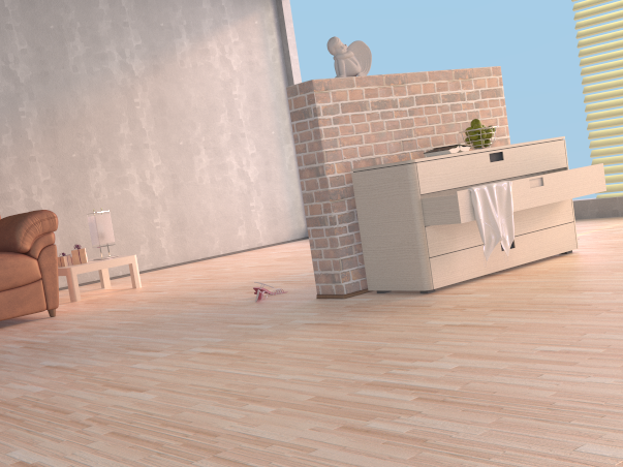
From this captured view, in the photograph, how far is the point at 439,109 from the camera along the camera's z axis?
4.93 meters

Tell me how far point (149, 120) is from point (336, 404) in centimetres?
591

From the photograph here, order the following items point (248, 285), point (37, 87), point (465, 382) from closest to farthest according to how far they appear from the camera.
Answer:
point (465, 382) → point (248, 285) → point (37, 87)

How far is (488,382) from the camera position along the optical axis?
2442mm

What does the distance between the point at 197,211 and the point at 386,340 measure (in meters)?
5.21

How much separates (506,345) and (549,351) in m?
0.19

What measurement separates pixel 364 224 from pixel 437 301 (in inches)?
25.1

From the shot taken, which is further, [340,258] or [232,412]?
[340,258]

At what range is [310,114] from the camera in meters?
4.42

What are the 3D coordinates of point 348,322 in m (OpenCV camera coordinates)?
(0.15, 0.36, 3.72)

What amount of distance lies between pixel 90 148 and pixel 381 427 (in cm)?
591

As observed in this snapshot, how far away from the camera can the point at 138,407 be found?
8.97ft

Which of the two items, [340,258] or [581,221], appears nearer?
[340,258]

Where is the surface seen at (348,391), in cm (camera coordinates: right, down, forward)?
(10, 44, 257)

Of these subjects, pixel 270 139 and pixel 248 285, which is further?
pixel 270 139

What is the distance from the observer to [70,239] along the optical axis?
24.4 ft

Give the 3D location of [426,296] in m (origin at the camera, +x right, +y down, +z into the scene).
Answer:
(0.51, 0.28, 4.14)

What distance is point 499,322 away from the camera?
3.25 m

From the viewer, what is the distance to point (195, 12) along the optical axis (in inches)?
328

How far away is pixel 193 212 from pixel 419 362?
5618 millimetres

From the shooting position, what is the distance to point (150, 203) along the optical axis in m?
7.93

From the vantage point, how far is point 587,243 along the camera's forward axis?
17.2 feet

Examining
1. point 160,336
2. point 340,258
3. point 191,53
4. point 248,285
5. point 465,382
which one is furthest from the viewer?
point 191,53
